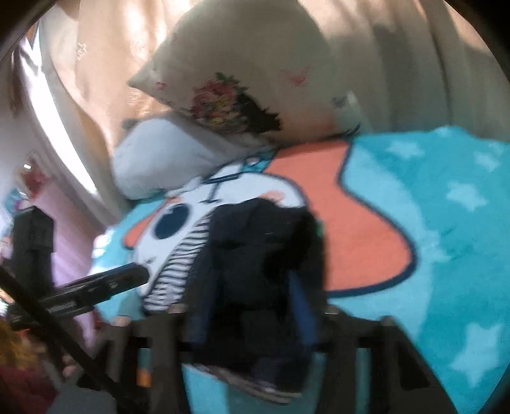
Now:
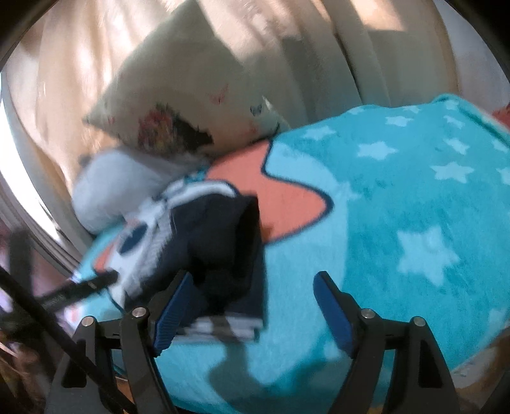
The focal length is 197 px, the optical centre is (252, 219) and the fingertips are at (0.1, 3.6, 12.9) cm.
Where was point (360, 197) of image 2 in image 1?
[447, 262]
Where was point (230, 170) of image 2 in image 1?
[298, 168]
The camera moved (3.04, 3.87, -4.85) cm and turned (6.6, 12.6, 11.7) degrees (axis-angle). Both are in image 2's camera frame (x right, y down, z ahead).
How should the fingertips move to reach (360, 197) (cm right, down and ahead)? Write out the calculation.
In image 1: (447, 262)
Lens distortion: large, but it mostly cancels out here
Corrected for the turn = (447, 262) rotated by (-6.6, -12.6, -11.7) degrees = (384, 246)
Shift in y = 246 - 197 = 49 px
Pixels from centre = 246 - 219 = 27 px
Depth = (focal length * move down - pixels from centre * move ahead) / shift = (197 * 3.87 - 27 * (-4.85)) / 49 = (762.39 - (-130.95)) / 49 = 893.34 / 49 = 18.2 cm
Right of the camera ≈ 11.1 cm
Down from the camera ≈ -2.2 cm
From the fingertips = (right, down, depth) - fingertips = (11.1, -2.2, 18.2) - (0.1, 3.6, 12.9) = (11.0, -5.8, 5.3) cm
Is that point where the fingertips would close? no
